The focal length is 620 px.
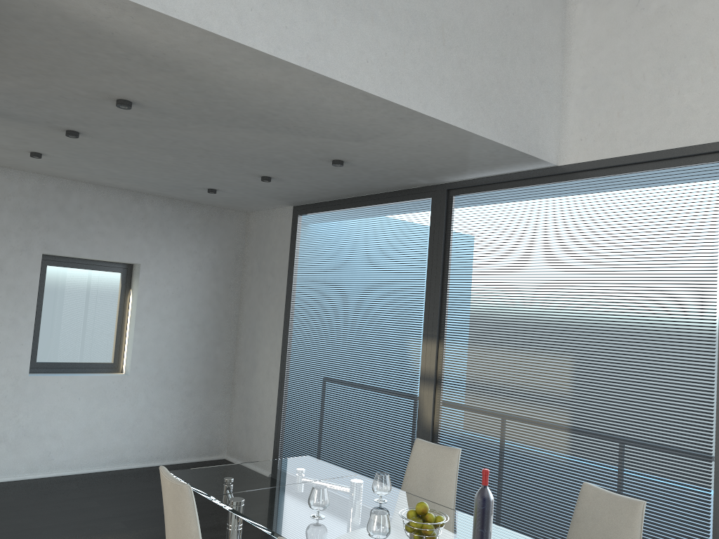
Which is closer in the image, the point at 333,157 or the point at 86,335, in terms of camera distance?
the point at 333,157

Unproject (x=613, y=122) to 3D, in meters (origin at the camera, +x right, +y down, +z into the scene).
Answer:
(1.53, -0.89, 3.76)

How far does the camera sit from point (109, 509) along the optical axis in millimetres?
4847

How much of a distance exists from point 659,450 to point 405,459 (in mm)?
1952

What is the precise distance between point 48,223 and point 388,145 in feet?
11.5

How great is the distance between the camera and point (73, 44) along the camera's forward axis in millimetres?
2643

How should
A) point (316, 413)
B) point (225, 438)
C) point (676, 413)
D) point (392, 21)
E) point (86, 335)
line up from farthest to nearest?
point (225, 438) → point (86, 335) → point (316, 413) → point (676, 413) → point (392, 21)

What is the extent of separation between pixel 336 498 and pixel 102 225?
158 inches

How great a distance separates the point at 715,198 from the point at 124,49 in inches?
119

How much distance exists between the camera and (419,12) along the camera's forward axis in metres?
3.18

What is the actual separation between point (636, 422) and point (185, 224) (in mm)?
4706

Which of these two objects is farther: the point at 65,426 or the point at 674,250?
the point at 65,426

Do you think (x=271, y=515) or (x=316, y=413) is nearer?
(x=271, y=515)

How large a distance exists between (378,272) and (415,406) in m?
1.16

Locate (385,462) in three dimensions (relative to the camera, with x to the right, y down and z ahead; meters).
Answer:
(0.21, 1.53, 4.94)

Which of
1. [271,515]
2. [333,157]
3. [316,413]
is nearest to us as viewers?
[271,515]

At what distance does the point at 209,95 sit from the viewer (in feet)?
10.4

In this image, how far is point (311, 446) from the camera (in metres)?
5.66

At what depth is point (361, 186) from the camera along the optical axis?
509 centimetres

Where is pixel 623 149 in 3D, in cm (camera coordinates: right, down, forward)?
(156, -71, 369)

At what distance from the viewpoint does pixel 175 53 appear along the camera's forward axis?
2.66 m

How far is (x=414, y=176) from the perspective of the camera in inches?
181

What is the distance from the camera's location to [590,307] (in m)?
3.74
